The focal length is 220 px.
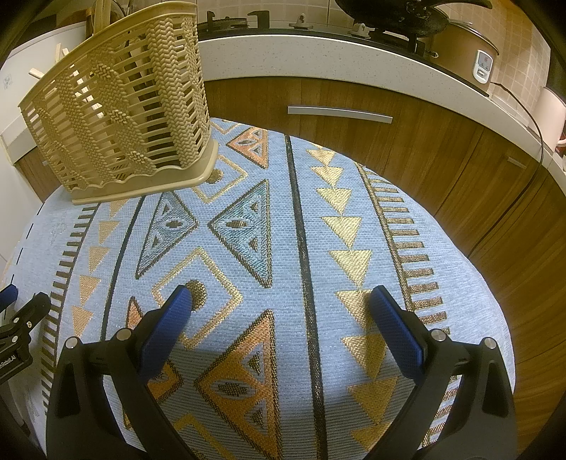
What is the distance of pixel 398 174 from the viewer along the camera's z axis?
40.0 cm

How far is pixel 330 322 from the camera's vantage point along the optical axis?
0.13m

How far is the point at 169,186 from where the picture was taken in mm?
193

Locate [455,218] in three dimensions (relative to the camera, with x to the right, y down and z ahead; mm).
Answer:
(422, -34, 456)

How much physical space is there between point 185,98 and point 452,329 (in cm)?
28.1

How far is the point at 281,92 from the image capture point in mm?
271

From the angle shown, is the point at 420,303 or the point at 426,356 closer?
the point at 426,356

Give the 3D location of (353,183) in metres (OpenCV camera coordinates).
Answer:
(0.061, -0.048, 0.211)

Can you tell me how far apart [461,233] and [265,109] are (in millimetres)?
568

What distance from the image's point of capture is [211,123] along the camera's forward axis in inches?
10.42

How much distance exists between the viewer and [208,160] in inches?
8.09

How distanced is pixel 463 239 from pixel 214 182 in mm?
629

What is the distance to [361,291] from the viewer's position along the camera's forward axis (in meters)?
0.15

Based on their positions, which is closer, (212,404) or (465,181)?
(212,404)

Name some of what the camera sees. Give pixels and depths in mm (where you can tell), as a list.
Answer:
- black pan (406, 15)
- rice cooker (471, 59)
- white countertop (318, 53): 214 mm
- basket (121, 116): 121 mm
- cloth (286, 226): 177 mm

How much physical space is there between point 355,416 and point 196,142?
0.25 metres

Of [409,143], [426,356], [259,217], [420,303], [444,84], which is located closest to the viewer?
[426,356]

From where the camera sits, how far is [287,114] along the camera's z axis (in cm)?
30.4
